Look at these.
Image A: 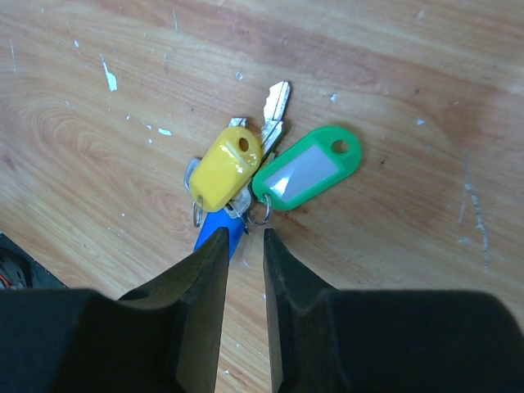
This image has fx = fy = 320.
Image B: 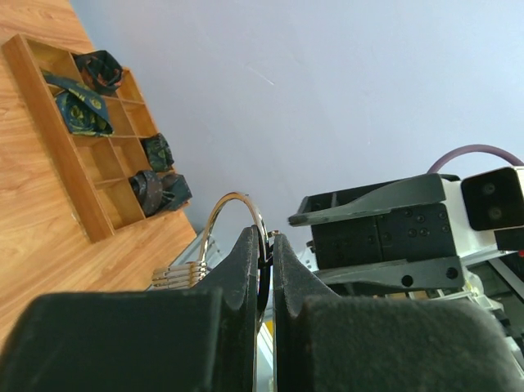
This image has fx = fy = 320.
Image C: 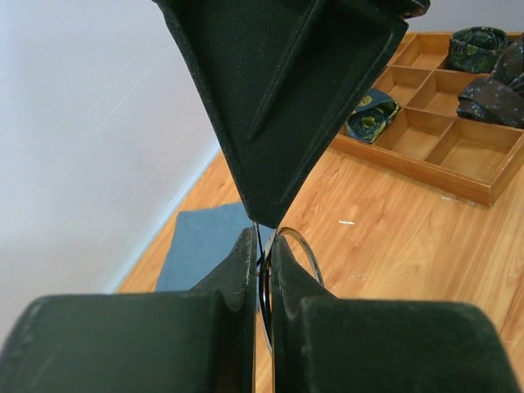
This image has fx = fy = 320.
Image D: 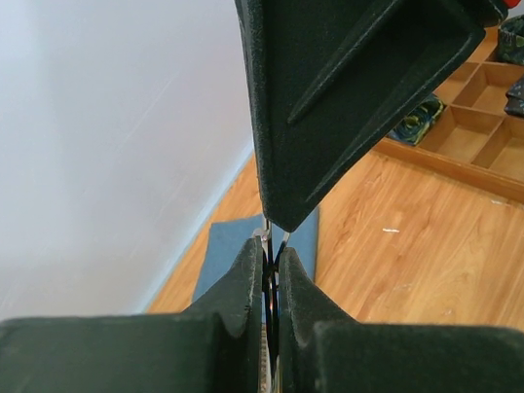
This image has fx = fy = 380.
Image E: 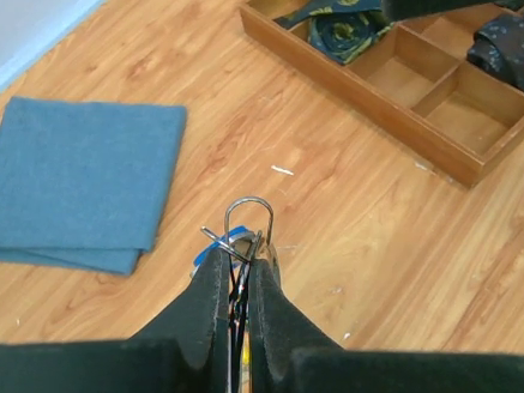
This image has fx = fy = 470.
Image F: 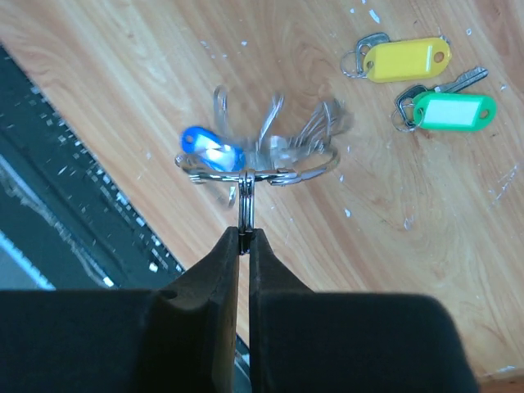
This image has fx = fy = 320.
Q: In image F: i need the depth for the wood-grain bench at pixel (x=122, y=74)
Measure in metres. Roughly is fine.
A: 0.22m.
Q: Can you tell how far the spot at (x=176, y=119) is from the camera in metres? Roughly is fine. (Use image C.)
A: 0.73m.
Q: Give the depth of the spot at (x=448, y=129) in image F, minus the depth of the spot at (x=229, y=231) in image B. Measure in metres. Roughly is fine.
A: -0.68m.
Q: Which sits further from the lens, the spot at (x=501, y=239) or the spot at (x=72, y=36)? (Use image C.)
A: The spot at (x=72, y=36).
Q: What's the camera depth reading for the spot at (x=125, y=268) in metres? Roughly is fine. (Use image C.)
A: 0.74m.
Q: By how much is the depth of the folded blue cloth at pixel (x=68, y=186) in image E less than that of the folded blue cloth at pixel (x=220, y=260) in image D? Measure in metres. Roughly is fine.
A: 0.19m.
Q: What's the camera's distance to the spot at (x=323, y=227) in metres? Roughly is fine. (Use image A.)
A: 0.14m.
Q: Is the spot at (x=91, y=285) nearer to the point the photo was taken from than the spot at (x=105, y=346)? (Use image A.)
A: No.
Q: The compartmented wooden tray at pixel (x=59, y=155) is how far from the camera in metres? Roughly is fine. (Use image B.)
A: 0.51m.
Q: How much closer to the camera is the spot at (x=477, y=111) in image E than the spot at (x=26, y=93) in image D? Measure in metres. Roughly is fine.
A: 0.12m.
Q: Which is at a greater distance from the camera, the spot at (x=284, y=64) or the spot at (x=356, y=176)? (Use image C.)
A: The spot at (x=356, y=176).
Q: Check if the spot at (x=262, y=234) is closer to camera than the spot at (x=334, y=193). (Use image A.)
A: No.
